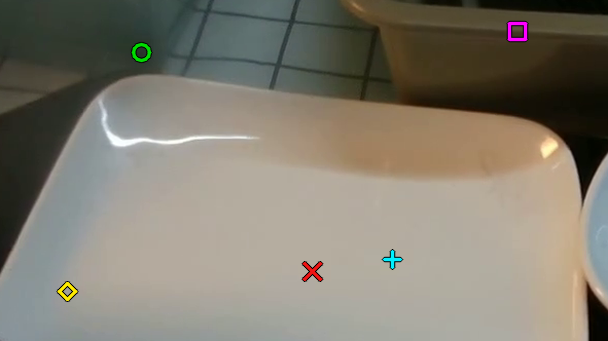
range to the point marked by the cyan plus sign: 415mm
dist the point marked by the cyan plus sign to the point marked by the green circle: 175mm
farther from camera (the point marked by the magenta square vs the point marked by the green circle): the point marked by the green circle
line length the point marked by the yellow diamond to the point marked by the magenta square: 221mm
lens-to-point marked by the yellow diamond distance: 412mm
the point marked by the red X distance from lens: 413mm
